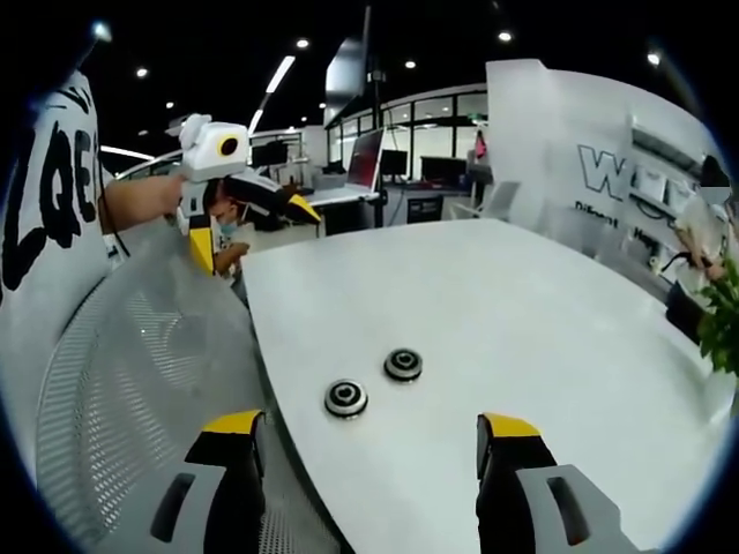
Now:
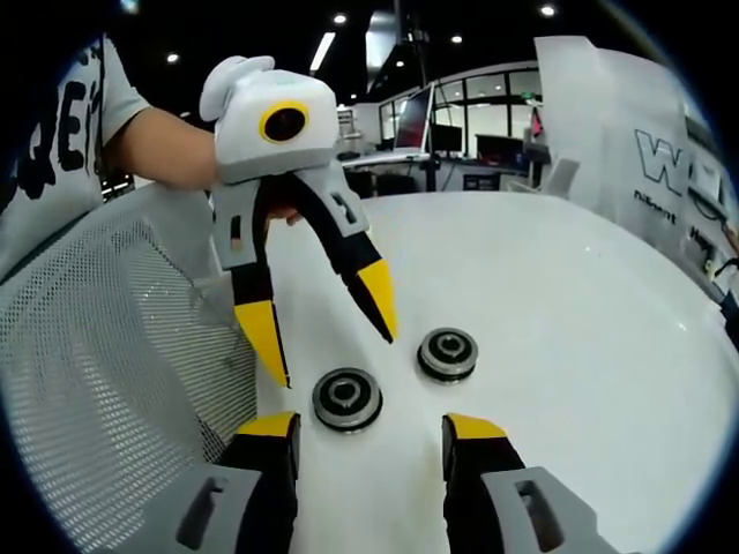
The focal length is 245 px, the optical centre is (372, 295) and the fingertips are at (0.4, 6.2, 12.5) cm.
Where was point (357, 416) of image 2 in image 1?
[354, 406]
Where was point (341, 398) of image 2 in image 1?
[343, 396]
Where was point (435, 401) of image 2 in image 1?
[398, 394]
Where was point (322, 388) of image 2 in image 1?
[331, 390]
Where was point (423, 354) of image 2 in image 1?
[387, 365]
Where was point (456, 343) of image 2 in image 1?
[408, 358]
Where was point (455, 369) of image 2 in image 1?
[409, 373]
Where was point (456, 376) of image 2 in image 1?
[410, 378]
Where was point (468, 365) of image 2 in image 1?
[416, 370]
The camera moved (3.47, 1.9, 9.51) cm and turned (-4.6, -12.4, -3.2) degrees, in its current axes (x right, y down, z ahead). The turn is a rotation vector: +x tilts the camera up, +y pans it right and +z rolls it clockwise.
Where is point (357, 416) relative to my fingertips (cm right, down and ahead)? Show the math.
Match in image 1: (354, 406)
Lens distortion: small
Without the rotation = (354, 406) rotated by (4.6, 12.4, 3.2) degrees = (402, 384)
Parallax in x = 402 - 357 = 45 px
Pixels from centre = 402 - 372 = 30 px
Depth = (focal length * move right - pixels from centre * move ahead) / parallax = (245 * 3.47 - 30 * 9.51) / 45 = (850.15 - 285.3) / 45 = 564.85 / 45 = 12.6 cm
Right of the camera: about -0.8 cm
Down from the camera: about 6.8 cm
Offset = (right, down, depth) - fingertips = (-0.8, 6.8, 12.6) - (0.4, 6.2, 12.5) = (-1.2, 0.6, 0.1) cm
Between the fingers? yes
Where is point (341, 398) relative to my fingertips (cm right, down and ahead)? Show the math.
Match in image 1: (343, 396)
Lens distortion: small
Without the rotation = (343, 396) rotated by (4.6, 12.4, 3.2) degrees = (391, 373)
Parallax in x = 391 - 341 = 50 px
Pixels from centre = 391 - 372 = 19 px
Depth = (focal length * move right - pixels from centre * move ahead) / parallax = (245 * 3.47 - 19 * 9.51) / 50 = (850.15 - 180.69) / 50 = 669.46 / 50 = 13.4 cm
Right of the camera: about -1.8 cm
Down from the camera: about 6.1 cm
Offset = (right, down, depth) - fingertips = (-1.8, 6.1, 13.4) - (0.4, 6.2, 12.5) = (-2.2, -0.1, 0.9) cm
Between the fingers? maybe
